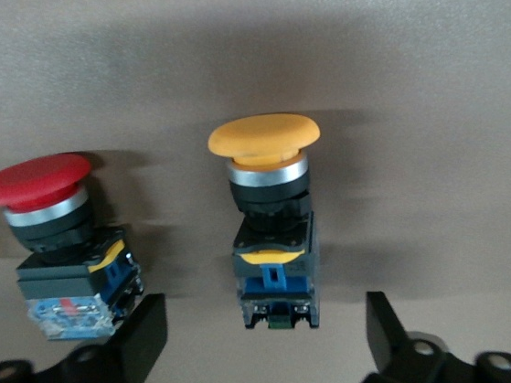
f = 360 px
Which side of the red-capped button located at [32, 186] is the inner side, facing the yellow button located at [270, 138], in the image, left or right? Right.
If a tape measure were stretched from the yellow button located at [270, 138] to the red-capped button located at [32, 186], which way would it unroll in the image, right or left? Left.
